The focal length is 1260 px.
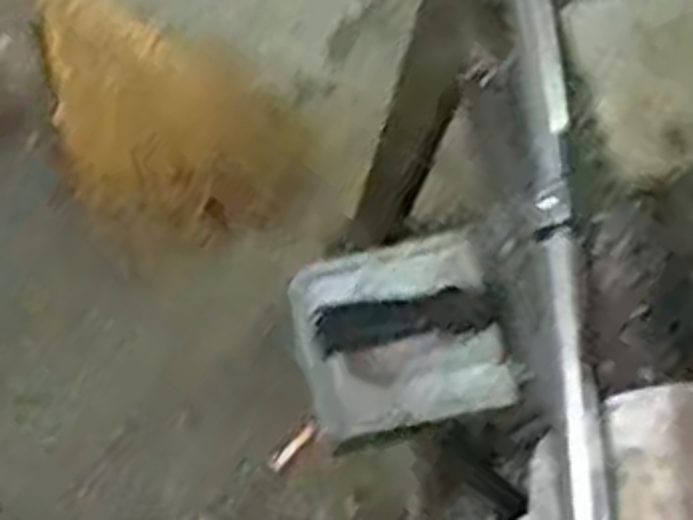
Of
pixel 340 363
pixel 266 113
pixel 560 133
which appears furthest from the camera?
pixel 266 113

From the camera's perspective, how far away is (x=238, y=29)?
142.4 centimetres

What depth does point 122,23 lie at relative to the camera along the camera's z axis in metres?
1.38

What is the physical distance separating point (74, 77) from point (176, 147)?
13.9cm

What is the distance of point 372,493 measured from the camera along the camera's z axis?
128.3 cm

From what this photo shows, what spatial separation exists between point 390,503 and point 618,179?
0.72 m

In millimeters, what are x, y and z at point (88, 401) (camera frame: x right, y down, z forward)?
(-270, 149, 1310)

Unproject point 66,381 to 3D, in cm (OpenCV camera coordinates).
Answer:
(-29.5, 12.9, 131.2)

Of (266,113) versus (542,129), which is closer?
(542,129)

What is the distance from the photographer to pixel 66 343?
4.315 feet

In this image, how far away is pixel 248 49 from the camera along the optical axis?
4.638 feet

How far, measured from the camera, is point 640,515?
578 mm

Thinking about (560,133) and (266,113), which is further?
(266,113)

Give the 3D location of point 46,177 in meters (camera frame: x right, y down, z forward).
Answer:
(-0.326, -0.090, 1.345)

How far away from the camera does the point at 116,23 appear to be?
4.530ft

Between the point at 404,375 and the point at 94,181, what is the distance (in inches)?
30.43

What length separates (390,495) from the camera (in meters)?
1.28

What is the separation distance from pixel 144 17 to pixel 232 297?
333mm

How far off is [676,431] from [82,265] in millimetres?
863

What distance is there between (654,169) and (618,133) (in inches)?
0.95

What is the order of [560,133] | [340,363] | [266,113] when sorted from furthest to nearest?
[266,113] → [340,363] → [560,133]

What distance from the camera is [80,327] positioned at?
1321 mm
